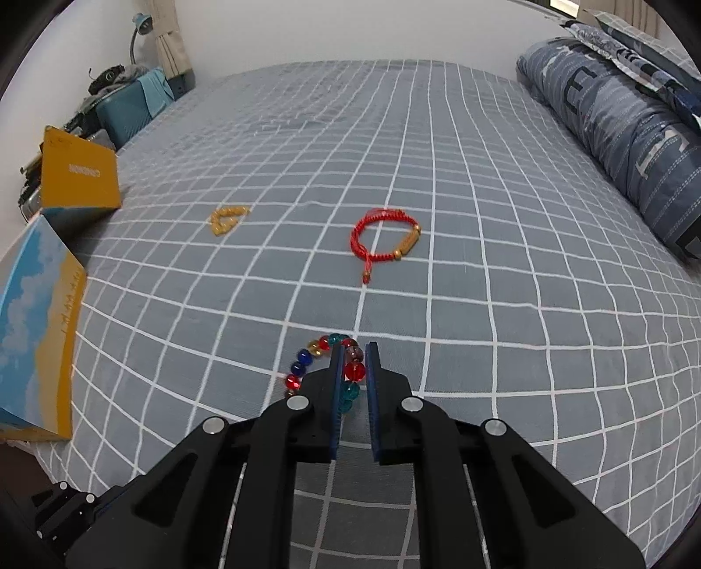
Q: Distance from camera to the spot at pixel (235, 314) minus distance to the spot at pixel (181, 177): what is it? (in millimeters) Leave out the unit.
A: -173
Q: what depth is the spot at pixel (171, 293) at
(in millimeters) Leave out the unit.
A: 208
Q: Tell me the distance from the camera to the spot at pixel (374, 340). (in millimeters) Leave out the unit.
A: 179
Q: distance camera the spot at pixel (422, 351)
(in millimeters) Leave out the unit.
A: 173
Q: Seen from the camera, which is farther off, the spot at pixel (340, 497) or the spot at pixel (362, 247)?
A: spot at pixel (362, 247)
